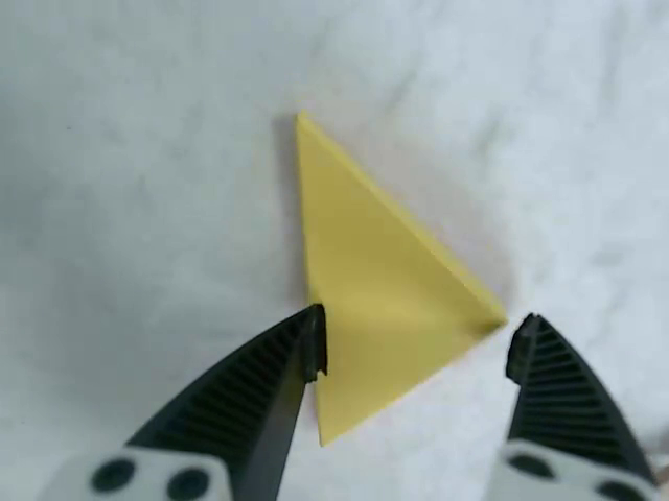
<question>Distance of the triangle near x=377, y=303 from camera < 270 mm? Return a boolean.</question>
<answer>True</answer>
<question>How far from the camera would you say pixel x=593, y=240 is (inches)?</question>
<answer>About 5.0 in</answer>
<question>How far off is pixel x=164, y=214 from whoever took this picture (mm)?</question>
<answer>About 142 mm</answer>
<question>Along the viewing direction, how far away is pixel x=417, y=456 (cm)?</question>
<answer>About 17.2 cm</answer>
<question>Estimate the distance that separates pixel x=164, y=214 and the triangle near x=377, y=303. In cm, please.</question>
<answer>About 6.8 cm</answer>
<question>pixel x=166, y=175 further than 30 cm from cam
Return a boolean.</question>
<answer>False</answer>
